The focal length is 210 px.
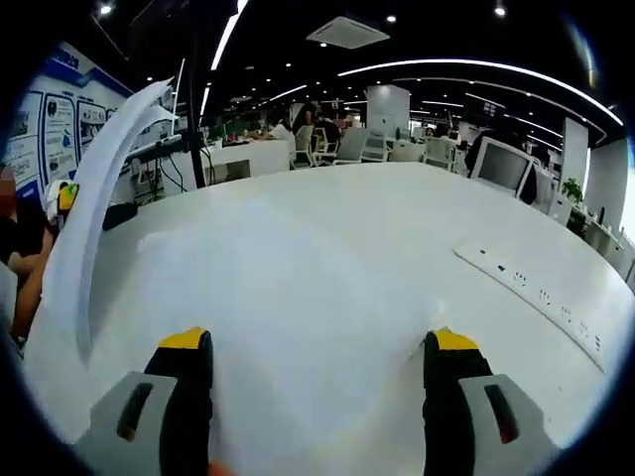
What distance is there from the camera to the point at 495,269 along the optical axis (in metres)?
0.162

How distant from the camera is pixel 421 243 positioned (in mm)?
211

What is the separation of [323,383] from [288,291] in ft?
0.252

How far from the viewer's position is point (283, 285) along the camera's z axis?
0.159 metres

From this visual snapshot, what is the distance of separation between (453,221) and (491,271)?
0.121m

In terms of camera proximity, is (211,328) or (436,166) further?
(436,166)

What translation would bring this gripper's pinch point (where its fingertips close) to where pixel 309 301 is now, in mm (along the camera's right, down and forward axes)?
(-17, -12, 16)

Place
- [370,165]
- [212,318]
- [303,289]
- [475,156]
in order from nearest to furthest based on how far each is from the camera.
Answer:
[212,318] → [303,289] → [370,165] → [475,156]

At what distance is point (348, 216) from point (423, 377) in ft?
0.703

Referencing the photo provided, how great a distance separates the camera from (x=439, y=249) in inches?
7.86

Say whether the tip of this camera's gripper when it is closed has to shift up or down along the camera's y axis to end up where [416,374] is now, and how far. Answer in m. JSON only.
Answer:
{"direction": "down", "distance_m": 0.019}

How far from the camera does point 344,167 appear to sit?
22.84 inches

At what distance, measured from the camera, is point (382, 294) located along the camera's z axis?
14.9 cm

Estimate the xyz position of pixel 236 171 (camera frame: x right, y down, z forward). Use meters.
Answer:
(-0.768, -0.660, 1.795)

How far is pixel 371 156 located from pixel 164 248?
3.321 m

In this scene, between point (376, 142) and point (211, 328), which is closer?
point (211, 328)

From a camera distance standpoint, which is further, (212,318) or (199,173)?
(199,173)

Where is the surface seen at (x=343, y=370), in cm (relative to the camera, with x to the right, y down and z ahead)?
(1.4, 7.0, 9.7)

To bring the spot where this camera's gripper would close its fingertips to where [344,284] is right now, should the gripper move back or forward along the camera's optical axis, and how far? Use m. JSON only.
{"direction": "forward", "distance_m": 0.032}

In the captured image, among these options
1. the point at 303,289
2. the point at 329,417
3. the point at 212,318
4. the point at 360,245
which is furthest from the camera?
the point at 360,245

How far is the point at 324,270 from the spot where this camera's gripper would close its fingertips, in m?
0.057

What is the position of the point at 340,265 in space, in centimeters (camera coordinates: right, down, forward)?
(2.0, 2.2, 18.2)

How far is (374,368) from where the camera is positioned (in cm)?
9.7

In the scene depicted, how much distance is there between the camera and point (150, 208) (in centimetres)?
33.5

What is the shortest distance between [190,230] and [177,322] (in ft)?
0.530

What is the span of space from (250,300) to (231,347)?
0.137 feet

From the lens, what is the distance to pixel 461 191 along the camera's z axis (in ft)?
1.375
